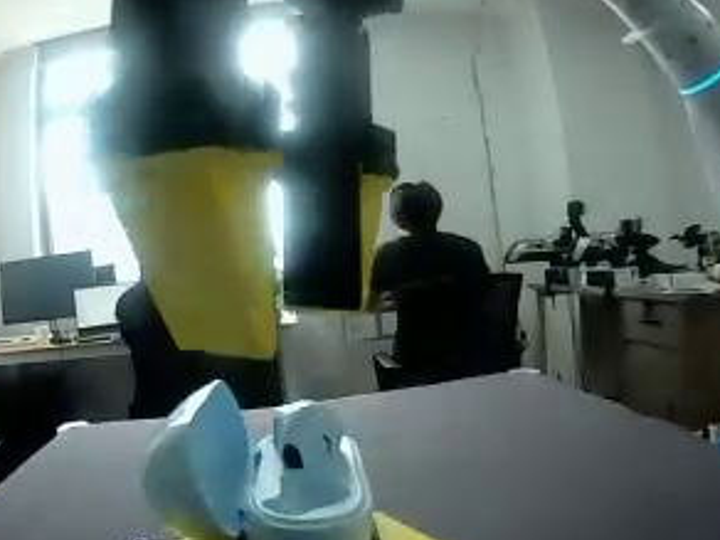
From this vantage point, how far off is point (358, 324) (mm)? Tell me briefly.
The camera sees point (358, 324) at a depth of 2429 millimeters.
From this vantage point, how far off is point (260, 277) (mm)? Tell me briefly.
The camera sees point (260, 277) at a depth of 85 millimeters.
Depth check: which is nearer the camera, point (605, 358) or point (247, 104)? Tell me briefly.
Measured from the camera, the closer of point (605, 358) and point (247, 104) is point (247, 104).
How far away from the viewer does point (198, 474) sit (mm)? Tell me briefly.
In camera coordinates, point (198, 474) has a depth of 87 millimeters.
Quick one: point (141, 131) or point (299, 390), which is farther out from the camera? Tell me briefly.
Between point (299, 390) and point (141, 131), the one lying at greater depth is point (299, 390).
Work out how far point (247, 104) is from point (260, 277). Use mm. Tell me briefly.
The distance of point (247, 104) from point (260, 277) is about 28 millimeters.
need distance point (198, 474) to point (299, 390)
Use mm. Tell me briefly.
Going straight from point (198, 474) to point (299, 390) covers 2422 millimeters.
